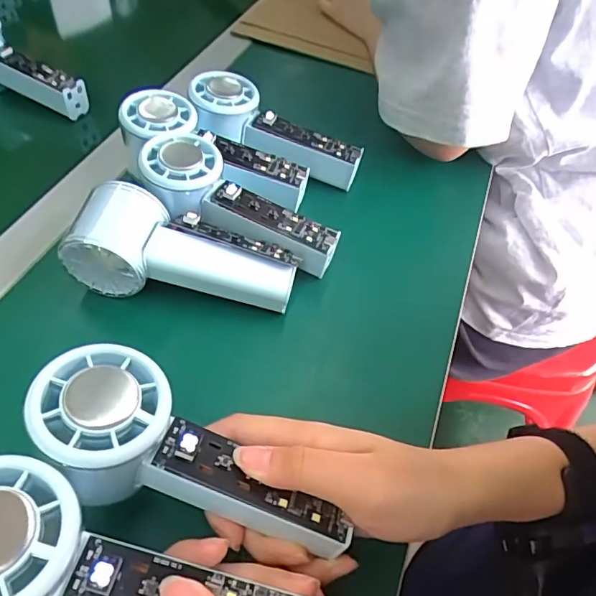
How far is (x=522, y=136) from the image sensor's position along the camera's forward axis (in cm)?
44.1

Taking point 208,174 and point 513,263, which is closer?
point 208,174

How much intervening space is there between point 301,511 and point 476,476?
0.087 m

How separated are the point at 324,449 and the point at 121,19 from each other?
3.237ft

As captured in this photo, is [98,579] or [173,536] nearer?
[98,579]

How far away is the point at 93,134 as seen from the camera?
49.6 cm

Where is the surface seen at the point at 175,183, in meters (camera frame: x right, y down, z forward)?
(-0.083, -0.078, 0.336)

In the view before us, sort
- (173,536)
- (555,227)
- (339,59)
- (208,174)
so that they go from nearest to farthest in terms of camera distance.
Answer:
(173,536), (208,174), (555,227), (339,59)

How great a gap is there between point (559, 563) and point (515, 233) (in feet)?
0.982

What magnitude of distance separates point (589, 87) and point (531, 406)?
1.458 feet

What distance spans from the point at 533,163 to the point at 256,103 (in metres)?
0.251

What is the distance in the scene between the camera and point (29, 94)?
46.6cm

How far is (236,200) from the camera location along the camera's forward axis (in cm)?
35.2

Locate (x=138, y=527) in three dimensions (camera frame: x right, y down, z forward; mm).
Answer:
(-87, 126, 271)

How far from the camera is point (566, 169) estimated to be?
18.18 inches

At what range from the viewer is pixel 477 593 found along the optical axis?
26.9 centimetres

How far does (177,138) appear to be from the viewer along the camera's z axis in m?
0.360

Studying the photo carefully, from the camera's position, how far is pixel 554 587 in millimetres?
263

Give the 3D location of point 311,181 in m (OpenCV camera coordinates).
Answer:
(0.011, -0.101, 0.429)

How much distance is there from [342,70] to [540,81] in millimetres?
224

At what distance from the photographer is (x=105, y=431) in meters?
0.206

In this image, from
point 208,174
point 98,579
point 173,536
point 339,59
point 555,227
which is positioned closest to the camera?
point 98,579

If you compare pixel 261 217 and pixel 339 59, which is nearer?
pixel 261 217
